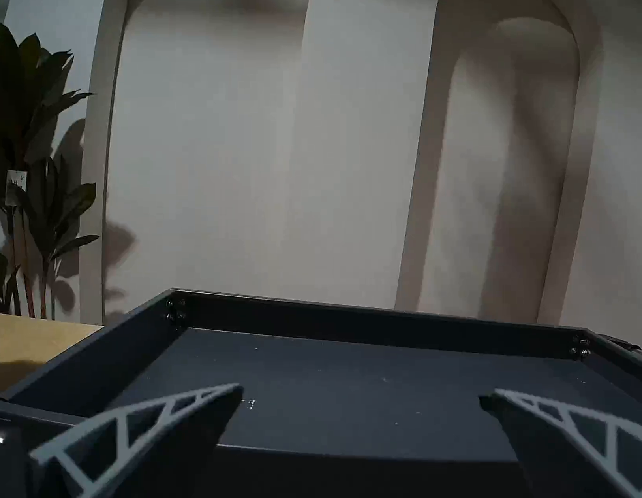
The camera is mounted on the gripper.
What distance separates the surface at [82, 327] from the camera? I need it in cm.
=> The surface at [82, 327] sits about 69.8 cm away.
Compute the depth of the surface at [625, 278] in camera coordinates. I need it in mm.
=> The surface at [625, 278] sits about 1573 mm away.
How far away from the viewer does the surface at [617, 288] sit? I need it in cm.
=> About 157.8 cm from the camera.
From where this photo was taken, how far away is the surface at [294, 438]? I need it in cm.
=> It's 32.7 cm away.
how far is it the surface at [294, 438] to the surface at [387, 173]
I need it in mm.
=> I'd say 1309 mm.
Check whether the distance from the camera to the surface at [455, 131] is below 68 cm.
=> No.
